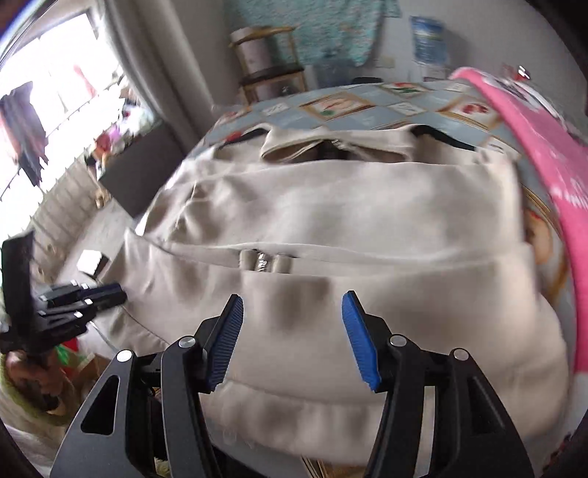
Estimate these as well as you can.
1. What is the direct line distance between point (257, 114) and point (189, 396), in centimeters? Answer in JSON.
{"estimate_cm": 53.8}
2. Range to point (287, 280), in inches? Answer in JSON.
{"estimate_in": 6.2}
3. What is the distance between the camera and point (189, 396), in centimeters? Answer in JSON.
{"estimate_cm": 4.9}
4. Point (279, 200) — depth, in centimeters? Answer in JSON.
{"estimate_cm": 23.6}
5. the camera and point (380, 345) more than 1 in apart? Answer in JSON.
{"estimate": true}
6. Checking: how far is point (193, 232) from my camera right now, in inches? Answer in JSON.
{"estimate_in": 9.2}
